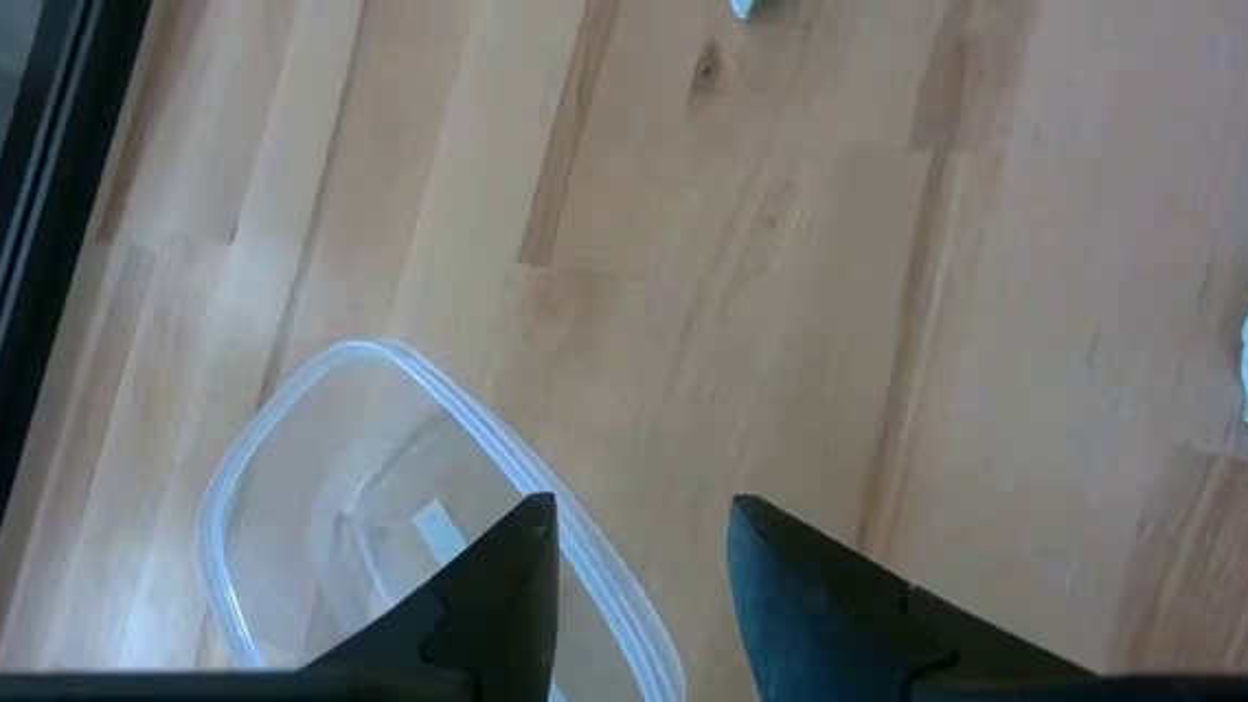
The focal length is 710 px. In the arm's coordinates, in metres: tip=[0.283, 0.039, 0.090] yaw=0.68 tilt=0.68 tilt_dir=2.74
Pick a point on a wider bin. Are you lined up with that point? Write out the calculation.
Wider bin: at (371, 472)
Spot straight below the gripper: (736, 545)
Offset right in the picture ≈ -0.119 m
Offset up in the picture ≈ 0.025 m
Picture right, in the arm's axes = (cos(yaw), sin(yaw)) = (cos(0.68), sin(0.68)) = (0.778, 0.629)
Picture up, in the arm's axes = (-sin(yaw), cos(yaw)) = (-0.629, 0.778)
Move = offset right × picture right + offset up × picture up = -0.119 × (0.778, 0.629) + 0.025 × (-0.629, 0.778) = (-0.108, -0.055) m
Target = tip + move = (0.283, 0.039) + (-0.108, -0.055) = (0.175, -0.016) m
Distance to move = √((-0.108)² + (-0.055)²) = 0.121 m
Lined up (within 0.02 m)? 0.121 ≥ 0.02, so no
